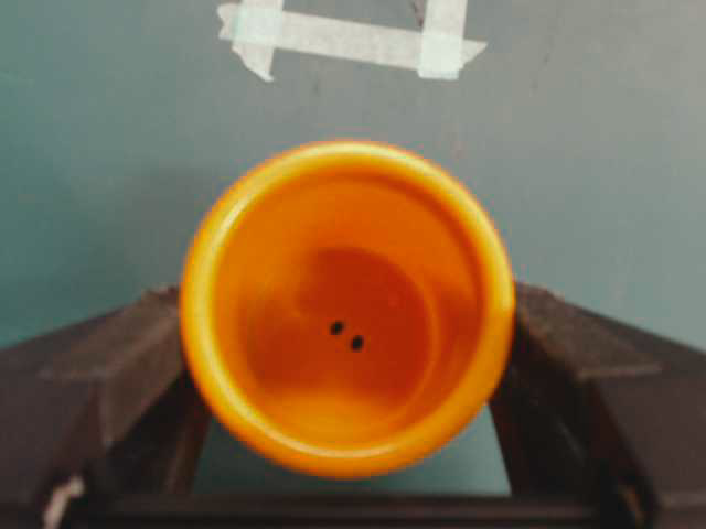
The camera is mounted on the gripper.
> Point to the cup, then give the depth in metres. Don't guess: give NOT_FOUND if it isn't shown.
348,310, 0.162 m
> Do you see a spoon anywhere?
no
> From the camera, how far is the surface at 459,140, in metres?
0.203 m
